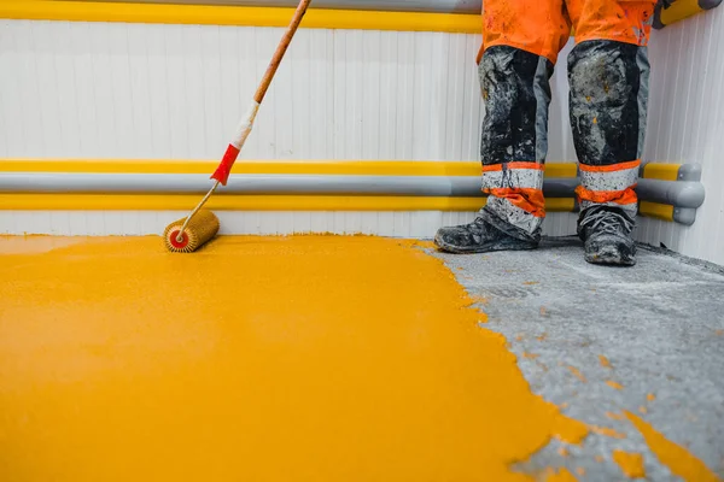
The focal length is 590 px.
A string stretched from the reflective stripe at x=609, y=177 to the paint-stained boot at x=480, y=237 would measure 37 cm.
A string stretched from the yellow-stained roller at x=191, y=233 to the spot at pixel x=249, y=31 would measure 68 cm.
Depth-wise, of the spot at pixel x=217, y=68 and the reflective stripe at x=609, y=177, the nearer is the reflective stripe at x=609, y=177.
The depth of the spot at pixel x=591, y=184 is 161 cm.
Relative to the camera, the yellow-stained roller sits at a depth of 165 cm.
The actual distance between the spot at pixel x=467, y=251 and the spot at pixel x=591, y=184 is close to 38 cm.
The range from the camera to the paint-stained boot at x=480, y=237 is 168 cm.
